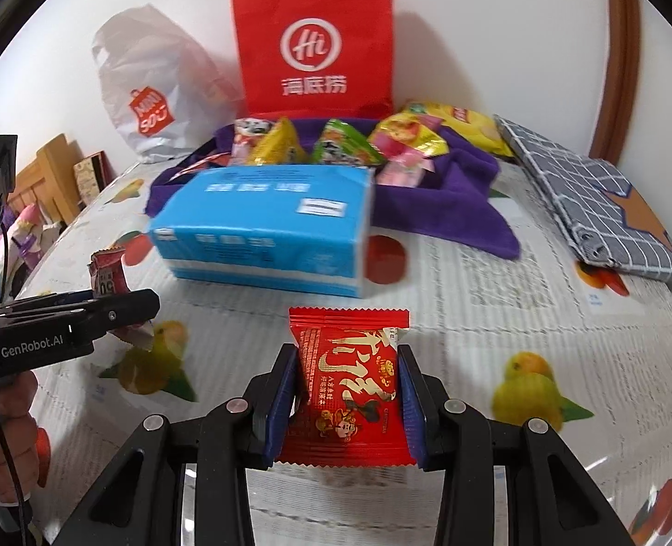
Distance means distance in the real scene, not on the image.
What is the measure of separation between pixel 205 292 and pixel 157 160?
0.398 metres

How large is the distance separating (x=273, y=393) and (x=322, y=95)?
39.8 centimetres

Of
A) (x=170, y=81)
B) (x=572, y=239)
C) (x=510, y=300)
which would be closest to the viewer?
(x=510, y=300)

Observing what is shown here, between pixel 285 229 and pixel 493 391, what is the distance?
151mm

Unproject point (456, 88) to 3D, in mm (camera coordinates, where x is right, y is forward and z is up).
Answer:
(211, 399, 332)

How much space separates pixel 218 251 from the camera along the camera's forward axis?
0.176 metres

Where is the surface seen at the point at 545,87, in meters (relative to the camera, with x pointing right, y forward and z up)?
(0.389, 0.339, 0.355)

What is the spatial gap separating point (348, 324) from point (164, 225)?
14.5 cm

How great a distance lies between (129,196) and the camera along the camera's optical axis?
13.36 inches

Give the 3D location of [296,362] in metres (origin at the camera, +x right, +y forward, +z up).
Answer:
(-0.015, 0.104, -0.034)

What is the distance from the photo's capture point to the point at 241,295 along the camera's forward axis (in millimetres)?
197

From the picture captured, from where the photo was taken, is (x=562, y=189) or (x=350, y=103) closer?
(x=562, y=189)

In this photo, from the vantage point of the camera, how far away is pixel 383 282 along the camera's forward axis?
0.199 meters

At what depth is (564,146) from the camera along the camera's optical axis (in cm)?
40.4

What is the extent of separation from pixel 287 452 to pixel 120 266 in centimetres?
14.0

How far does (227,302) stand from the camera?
193mm

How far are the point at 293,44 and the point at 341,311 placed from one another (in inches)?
15.05

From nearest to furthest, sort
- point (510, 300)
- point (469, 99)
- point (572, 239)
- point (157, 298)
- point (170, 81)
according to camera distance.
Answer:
point (157, 298)
point (510, 300)
point (572, 239)
point (170, 81)
point (469, 99)

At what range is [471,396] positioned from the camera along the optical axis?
13.6 centimetres

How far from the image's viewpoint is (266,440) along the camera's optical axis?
0.215 ft

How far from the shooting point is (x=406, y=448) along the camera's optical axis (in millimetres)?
83

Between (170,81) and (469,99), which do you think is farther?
(469,99)
